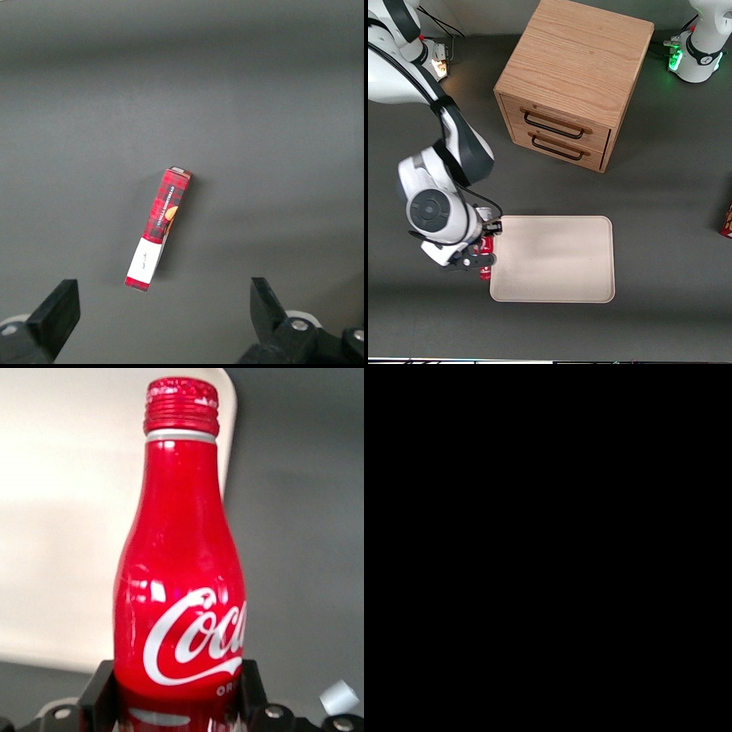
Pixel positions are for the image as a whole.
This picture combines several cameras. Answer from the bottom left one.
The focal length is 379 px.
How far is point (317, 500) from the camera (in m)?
0.307
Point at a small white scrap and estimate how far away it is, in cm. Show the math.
Location: (338, 697)
Edges: (325, 709), (353, 689)
Size in pixels = √((353 - 325)² + (709 - 689)²) = 34 px
Physical size ≈ 3.0 cm
Depth = focal length × physical size / size in pixels = 379 × 3.0 / 34 = 33.4 cm
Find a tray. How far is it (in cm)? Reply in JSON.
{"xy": [18, 500], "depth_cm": 30.5}
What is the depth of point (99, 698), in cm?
12.1
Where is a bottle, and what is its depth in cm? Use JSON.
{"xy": [178, 583], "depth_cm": 12.2}
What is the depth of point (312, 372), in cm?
28.8
